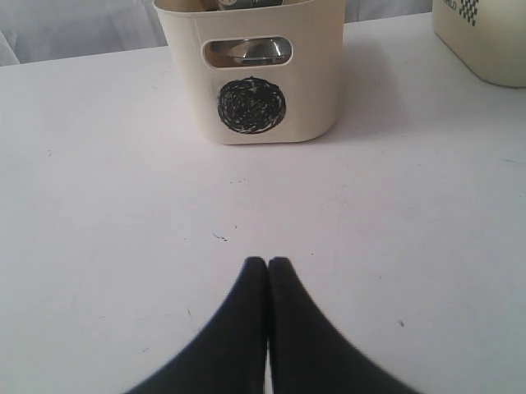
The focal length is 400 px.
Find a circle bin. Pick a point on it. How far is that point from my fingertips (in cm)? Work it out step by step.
Where the fingertips would meet: at (267, 286), depth ≈ 12.0 cm
Circle bin: at (260, 69), depth ≈ 36.3 cm
Forward = object depth − fingertip depth = 36.3 − 12.0 = 24.3 cm
Right of the fingertips ≈ -0.3 cm
Down from the fingertips ≈ -13.0 cm
Total distance = √(forward² + right² + down²) = √(24.3² + (-0.3)² + (-13.0)²) = 27.6 cm
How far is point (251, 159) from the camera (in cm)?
41.4
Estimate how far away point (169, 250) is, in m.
0.327
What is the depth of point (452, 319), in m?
0.254
